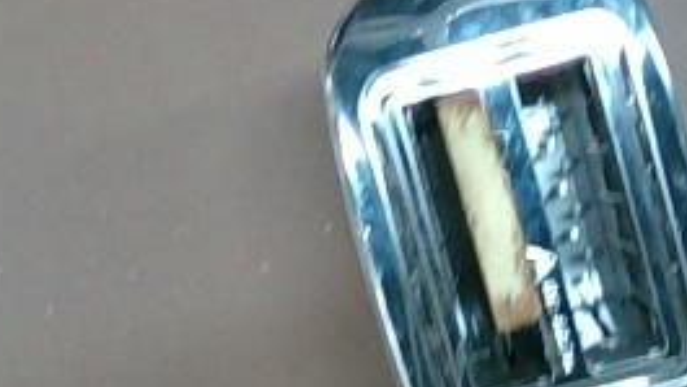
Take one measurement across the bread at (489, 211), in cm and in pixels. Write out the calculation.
Actual size ≈ 10.9 cm
Opposite edges: (457, 93), (522, 328)
Size in the image = √((522 − 457)² + (328 − 93)²) = 244 px
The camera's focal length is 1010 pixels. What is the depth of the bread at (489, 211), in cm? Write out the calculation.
Depth = focal length × actual size / size in the image = 1010 × 10.9 / 244 = 45.1 cm
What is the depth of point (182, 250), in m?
0.638
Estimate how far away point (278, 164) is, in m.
0.632
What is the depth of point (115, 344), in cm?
64.4
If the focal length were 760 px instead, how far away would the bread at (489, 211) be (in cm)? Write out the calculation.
Depth = focal length × actual size / size in the image = 760 × 10.9 / 244 = 34.0 cm
